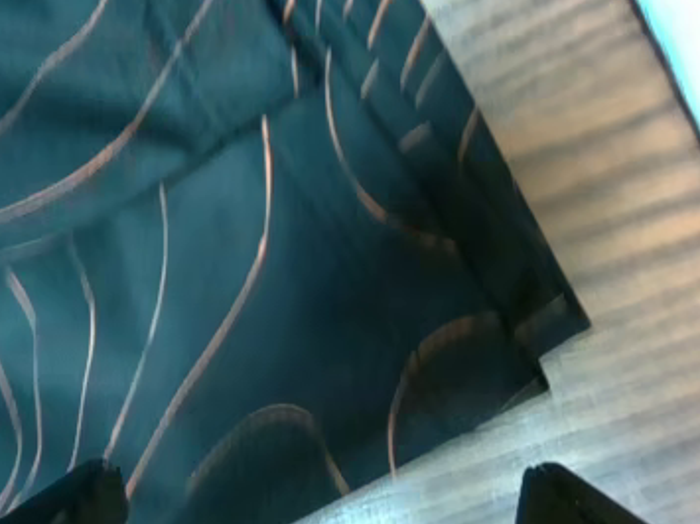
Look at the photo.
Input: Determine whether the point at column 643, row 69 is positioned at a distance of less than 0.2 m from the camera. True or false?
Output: true
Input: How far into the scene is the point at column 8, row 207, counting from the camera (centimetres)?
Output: approx. 12.5 cm
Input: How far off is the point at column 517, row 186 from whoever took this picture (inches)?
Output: approx. 4.8 in
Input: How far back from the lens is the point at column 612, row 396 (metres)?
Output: approx. 0.131 m
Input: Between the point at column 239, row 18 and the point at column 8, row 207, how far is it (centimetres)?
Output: approx. 6.0 cm
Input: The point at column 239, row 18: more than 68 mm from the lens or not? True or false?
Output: true
